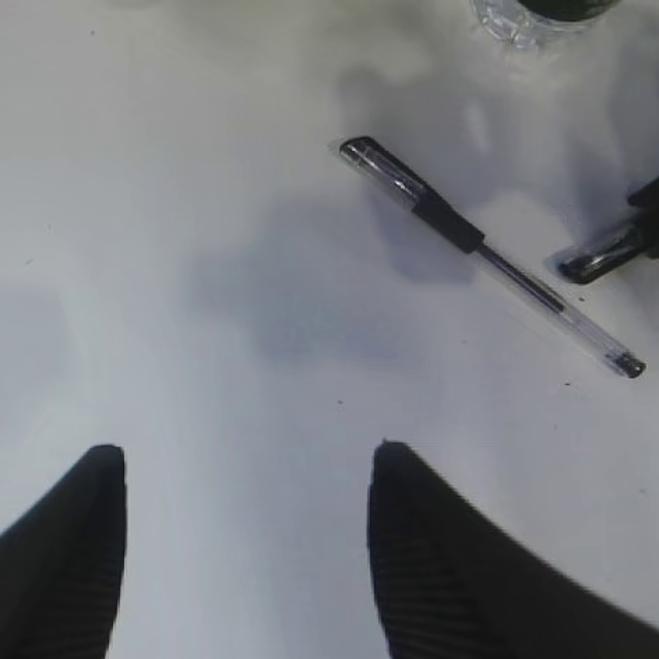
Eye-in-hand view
left or right the pen near [360, 152]: Right
the pen near [360, 152] camera depth: 0.28 meters
